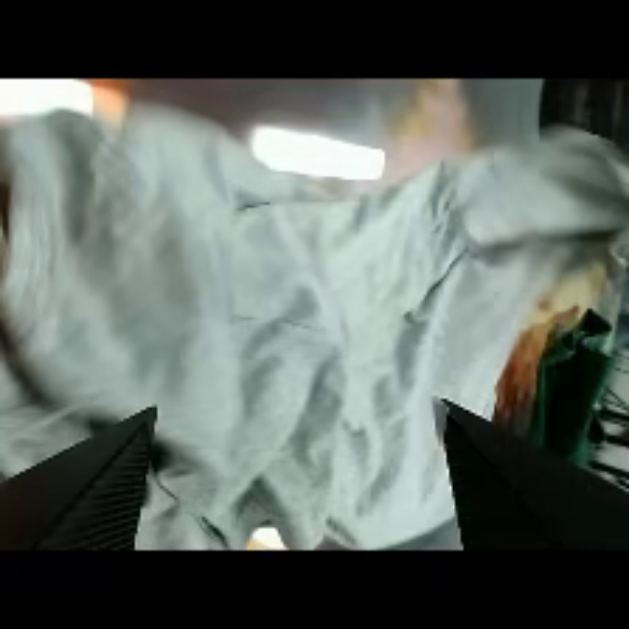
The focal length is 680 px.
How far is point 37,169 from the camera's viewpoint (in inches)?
10.40

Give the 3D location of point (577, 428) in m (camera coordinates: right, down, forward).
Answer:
(0.346, 0.126, 0.821)

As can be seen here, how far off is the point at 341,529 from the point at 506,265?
12.27 inches

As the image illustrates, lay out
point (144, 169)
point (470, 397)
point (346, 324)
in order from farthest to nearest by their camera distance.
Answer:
point (470, 397) > point (346, 324) > point (144, 169)

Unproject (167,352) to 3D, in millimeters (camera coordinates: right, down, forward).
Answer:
(-62, 13, 331)

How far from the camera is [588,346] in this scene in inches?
32.74

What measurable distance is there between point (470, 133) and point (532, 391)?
388 mm

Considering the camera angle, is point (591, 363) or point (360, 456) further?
point (591, 363)

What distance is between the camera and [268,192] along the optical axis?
369 millimetres

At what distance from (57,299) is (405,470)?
37.8 centimetres

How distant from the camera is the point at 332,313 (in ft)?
1.436

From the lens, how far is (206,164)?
1.083 feet

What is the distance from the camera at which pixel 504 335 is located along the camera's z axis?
69.2cm

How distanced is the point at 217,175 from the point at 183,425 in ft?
0.422

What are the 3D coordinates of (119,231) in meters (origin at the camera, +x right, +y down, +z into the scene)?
(-0.077, -0.041, 0.297)

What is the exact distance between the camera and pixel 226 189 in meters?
0.343

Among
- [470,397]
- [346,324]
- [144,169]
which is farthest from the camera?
[470,397]

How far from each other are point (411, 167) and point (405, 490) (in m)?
0.276

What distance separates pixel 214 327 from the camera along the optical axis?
0.354 m

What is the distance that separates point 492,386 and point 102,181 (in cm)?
51.5

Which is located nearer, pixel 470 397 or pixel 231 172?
pixel 231 172

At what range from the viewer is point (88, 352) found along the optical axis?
0.964 feet

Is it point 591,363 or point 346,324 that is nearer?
point 346,324
